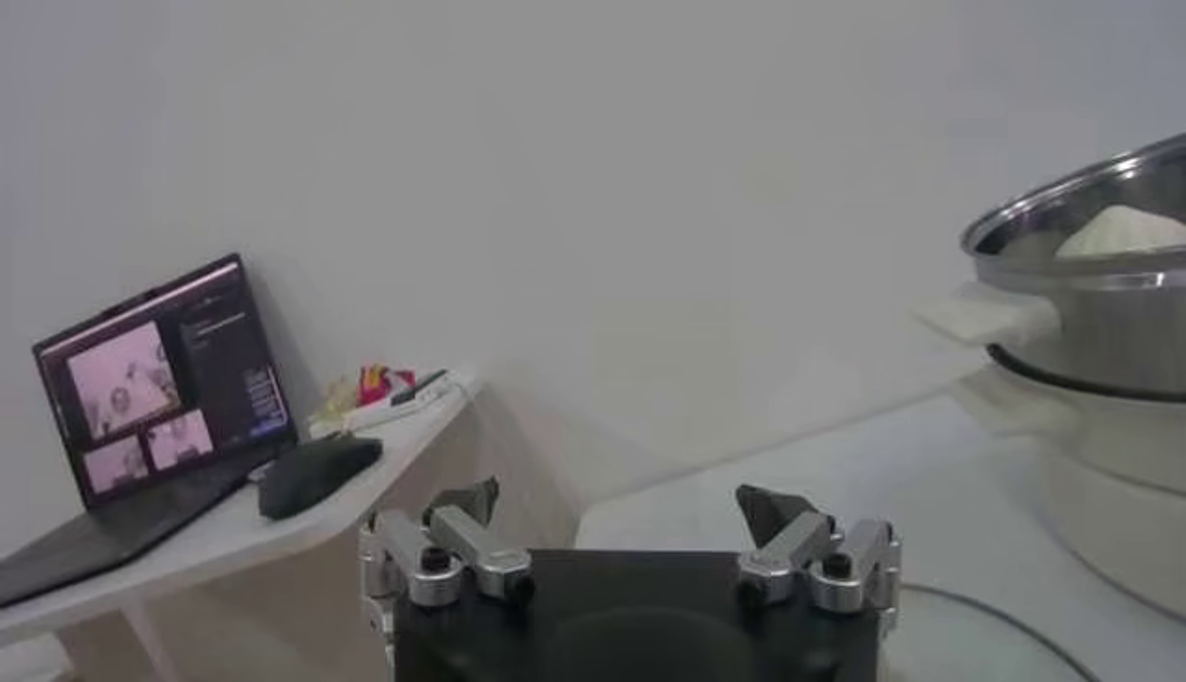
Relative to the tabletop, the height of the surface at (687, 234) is 26.4 cm.
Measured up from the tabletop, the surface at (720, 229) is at 25.6 cm.
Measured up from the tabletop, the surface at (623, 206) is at 32.0 cm.
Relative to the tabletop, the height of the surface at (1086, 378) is 15.4 cm.
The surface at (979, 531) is 0.0 cm above the tabletop.
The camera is 34.0 cm above the tabletop.
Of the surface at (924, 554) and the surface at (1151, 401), the surface at (1151, 401) is higher.
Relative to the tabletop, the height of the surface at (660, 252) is 25.7 cm.
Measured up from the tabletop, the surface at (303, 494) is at 22.1 cm.
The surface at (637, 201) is 31.9 cm above the tabletop.
